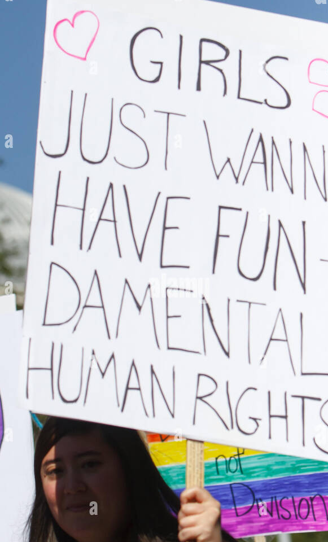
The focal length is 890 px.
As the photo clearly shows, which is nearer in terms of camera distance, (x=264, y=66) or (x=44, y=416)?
(x=264, y=66)

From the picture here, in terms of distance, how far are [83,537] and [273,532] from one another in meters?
0.98

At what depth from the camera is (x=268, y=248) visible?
2.42 meters

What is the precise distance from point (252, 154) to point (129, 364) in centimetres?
69

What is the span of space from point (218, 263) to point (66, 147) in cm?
51

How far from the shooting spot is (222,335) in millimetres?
2336

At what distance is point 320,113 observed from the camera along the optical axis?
8.44 feet

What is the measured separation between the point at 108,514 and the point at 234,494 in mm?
978

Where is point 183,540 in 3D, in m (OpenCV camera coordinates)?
(0.04, 0.61, 1.98)

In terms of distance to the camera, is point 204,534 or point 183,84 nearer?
point 204,534

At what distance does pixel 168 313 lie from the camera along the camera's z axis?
91.6 inches

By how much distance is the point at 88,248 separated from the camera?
2.34 metres

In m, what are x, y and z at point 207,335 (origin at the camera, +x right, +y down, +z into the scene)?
(0.11, 0.17, 2.33)

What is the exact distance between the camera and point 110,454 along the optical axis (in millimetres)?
2378

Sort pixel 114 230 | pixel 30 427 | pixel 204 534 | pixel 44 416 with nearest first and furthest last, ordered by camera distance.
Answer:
pixel 204 534 → pixel 114 230 → pixel 30 427 → pixel 44 416

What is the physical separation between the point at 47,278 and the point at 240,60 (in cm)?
86

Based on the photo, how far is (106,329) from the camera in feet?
7.54

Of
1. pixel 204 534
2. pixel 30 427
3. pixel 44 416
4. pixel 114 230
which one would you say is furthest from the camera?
pixel 44 416

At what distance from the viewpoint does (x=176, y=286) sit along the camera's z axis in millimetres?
2358

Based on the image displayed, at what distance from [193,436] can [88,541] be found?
0.44 m

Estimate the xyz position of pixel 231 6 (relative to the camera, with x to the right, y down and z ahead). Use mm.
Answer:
(192, -752, 2567)

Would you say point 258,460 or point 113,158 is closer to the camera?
point 113,158

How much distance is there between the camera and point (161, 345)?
7.56ft
